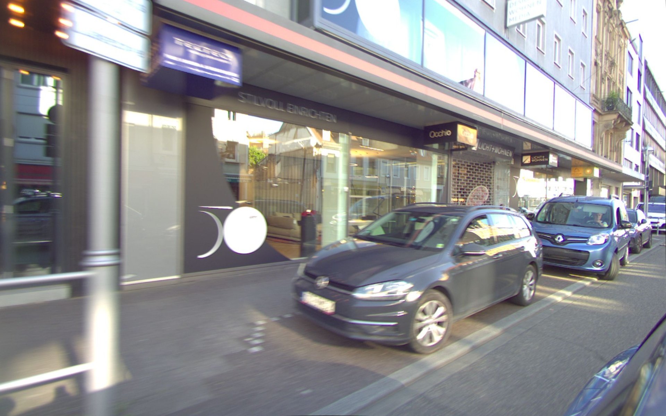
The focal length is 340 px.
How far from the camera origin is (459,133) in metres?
8.69

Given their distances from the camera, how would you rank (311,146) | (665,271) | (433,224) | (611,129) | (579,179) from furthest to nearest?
(611,129)
(579,179)
(311,146)
(665,271)
(433,224)

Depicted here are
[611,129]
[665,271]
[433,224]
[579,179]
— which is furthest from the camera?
[611,129]

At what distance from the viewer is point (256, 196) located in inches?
486

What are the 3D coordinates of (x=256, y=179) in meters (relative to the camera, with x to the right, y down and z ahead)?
(-2.59, -0.84, 12.34)

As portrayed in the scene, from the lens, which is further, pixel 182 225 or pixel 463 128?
pixel 463 128

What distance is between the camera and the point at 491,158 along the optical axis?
13262mm

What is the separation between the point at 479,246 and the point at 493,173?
9665mm

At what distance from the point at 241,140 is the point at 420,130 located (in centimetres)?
524

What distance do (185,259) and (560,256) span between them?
7.61 meters

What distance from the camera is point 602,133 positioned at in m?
24.1

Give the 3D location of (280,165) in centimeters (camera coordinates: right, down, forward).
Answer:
(-181, -140, 1307)

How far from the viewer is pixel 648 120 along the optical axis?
37604 millimetres

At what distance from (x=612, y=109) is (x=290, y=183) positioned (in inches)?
950

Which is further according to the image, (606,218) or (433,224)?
(606,218)

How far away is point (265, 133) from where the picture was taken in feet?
29.5

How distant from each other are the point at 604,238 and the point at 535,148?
7355 millimetres

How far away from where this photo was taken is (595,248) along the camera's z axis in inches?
277

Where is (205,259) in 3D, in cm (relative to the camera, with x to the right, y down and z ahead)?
(-211, 91, 590)

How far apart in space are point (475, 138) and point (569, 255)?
352cm

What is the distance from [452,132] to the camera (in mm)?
8694

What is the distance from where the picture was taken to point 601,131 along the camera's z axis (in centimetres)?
2418

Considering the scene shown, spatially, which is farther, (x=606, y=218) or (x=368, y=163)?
(x=368, y=163)
